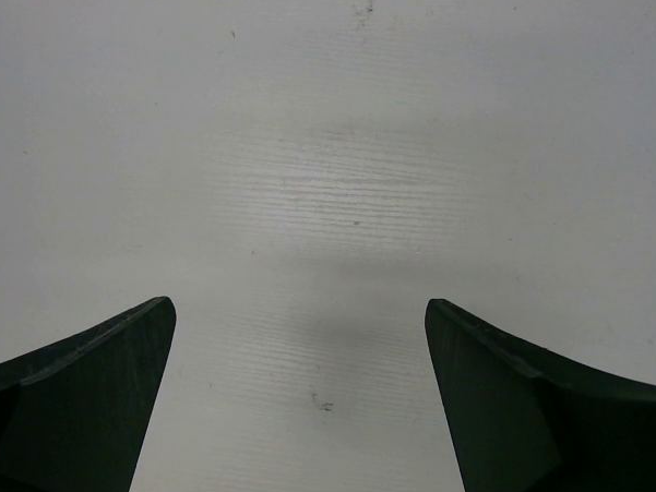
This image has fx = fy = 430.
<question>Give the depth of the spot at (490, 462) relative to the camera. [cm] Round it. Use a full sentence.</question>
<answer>The spot at (490, 462) has a depth from the camera of 10 cm.</answer>
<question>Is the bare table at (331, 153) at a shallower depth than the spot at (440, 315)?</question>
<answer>no</answer>
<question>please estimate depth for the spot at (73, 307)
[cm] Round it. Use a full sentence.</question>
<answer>In this image, the depth of the spot at (73, 307) is roughly 31 cm.</answer>
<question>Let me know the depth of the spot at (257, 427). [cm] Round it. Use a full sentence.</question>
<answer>The spot at (257, 427) appears at a camera distance of 30 cm.</answer>
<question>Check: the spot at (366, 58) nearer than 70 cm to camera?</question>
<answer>yes</answer>
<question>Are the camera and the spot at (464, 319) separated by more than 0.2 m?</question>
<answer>no</answer>
